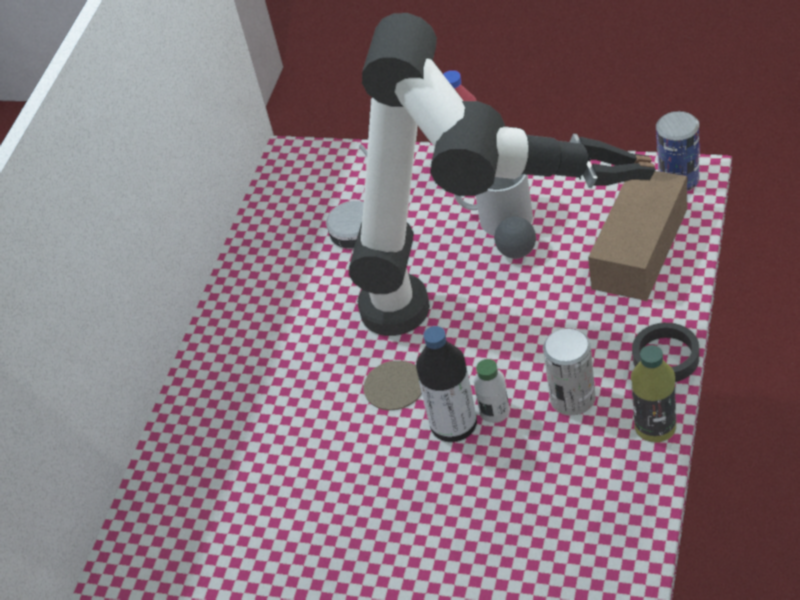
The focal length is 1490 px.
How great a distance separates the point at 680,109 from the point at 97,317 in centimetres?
212.0

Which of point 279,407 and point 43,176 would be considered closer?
point 43,176

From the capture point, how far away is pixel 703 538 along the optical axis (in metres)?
2.94

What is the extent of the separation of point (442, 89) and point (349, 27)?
94.88 inches

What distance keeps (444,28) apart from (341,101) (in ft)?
1.28

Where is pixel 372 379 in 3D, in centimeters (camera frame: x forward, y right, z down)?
(224.0, -4.1, 12.0)

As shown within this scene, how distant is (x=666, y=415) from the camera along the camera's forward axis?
2.04m

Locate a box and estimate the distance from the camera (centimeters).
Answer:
(638, 235), 225.8 centimeters

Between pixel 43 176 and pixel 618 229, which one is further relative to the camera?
pixel 618 229

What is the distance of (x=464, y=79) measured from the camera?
13.166ft

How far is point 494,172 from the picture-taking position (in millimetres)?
1872

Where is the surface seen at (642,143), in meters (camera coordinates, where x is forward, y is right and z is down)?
(3.733, 0.608, -0.393)

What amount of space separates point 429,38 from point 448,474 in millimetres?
611

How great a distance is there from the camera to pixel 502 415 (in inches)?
84.52

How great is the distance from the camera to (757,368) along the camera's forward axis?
3201 mm

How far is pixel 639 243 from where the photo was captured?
7.369 ft

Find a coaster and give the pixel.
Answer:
[392,385]

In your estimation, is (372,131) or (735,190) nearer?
(372,131)

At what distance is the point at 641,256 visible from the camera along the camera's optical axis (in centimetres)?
222.8
